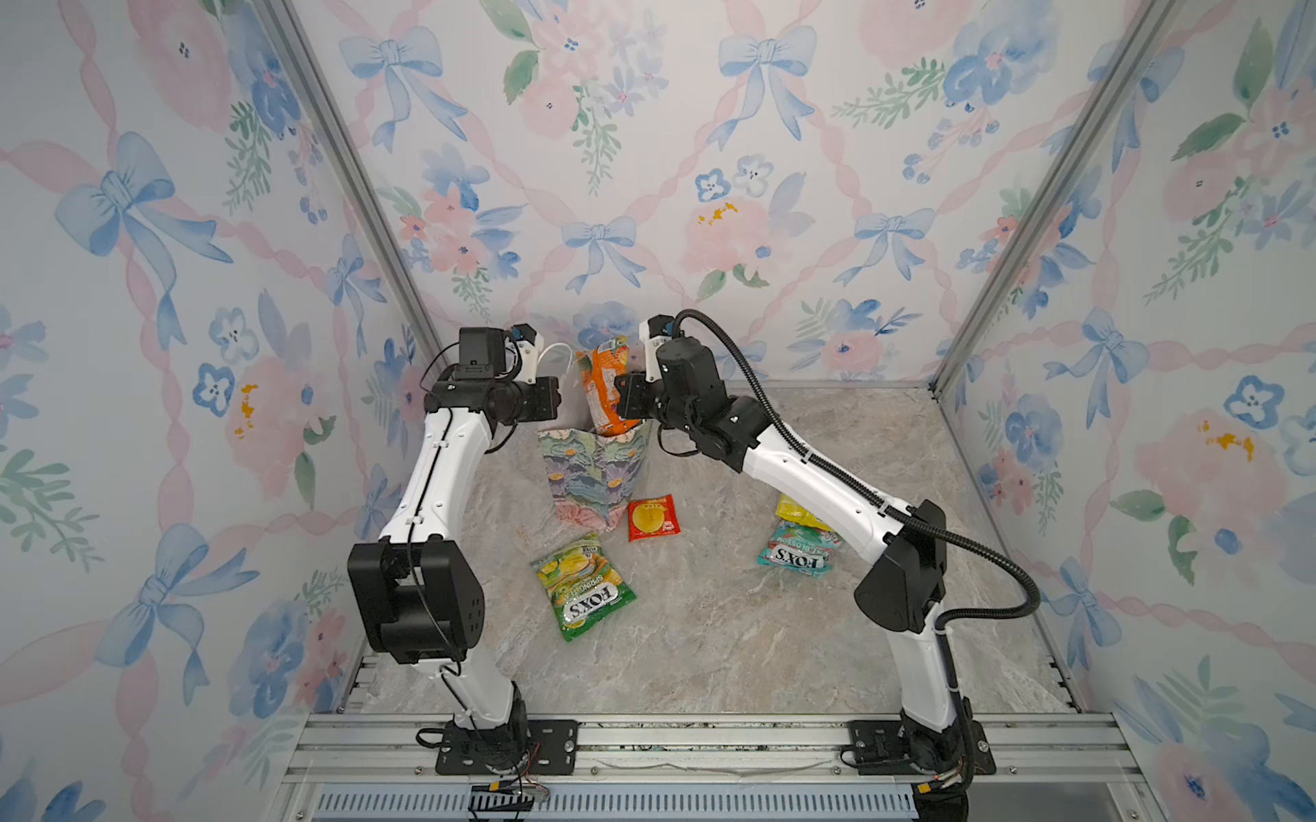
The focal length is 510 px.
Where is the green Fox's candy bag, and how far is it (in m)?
(585, 589), 0.883 m
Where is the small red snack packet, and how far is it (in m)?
(650, 518), 0.989 m
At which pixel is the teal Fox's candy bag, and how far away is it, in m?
(808, 549), 0.919 m
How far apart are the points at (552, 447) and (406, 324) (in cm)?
51.2
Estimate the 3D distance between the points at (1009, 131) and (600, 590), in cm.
102.4
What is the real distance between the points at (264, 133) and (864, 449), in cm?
115.4
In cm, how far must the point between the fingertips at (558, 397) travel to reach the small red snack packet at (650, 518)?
29.6
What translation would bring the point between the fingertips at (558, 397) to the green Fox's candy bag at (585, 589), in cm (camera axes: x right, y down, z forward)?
4.4, 33.0, 1.0
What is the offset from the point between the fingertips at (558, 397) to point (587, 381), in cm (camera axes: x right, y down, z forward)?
5.1, -2.6, -2.0
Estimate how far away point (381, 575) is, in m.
0.451
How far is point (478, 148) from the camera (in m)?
0.862
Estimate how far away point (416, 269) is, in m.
1.026
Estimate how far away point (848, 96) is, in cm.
81.2
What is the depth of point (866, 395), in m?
1.219
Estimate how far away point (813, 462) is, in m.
0.563
